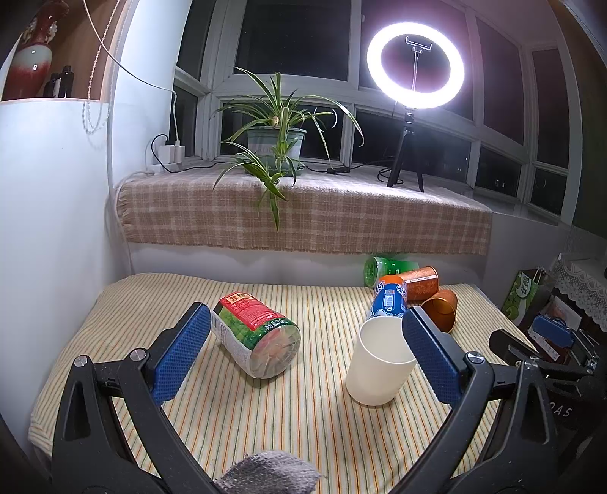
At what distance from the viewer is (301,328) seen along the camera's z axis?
35.2cm

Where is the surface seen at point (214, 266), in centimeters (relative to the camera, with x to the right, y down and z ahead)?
(-19.3, 5.5, 47.5)

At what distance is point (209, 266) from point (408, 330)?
1.494 ft

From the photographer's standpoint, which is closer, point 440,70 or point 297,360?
point 297,360

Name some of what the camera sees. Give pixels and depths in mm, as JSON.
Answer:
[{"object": "striped tablecloth", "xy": [304, 418], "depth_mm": 205}, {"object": "cream plastic cup", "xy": [379, 365], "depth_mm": 190}]

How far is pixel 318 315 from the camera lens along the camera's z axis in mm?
386

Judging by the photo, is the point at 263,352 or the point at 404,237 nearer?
the point at 263,352

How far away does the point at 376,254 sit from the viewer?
1.607 ft

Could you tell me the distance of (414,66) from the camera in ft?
1.399

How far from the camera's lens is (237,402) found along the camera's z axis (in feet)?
0.708

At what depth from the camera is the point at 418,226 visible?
18.62 inches

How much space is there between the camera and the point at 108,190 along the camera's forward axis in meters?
0.384

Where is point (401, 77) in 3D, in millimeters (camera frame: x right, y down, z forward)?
(250, -415, 452)

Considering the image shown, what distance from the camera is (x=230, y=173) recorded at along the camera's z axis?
498 mm

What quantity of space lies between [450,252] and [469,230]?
0.077 metres

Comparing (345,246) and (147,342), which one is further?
(345,246)

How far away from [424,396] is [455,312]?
147mm

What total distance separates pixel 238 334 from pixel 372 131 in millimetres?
1192
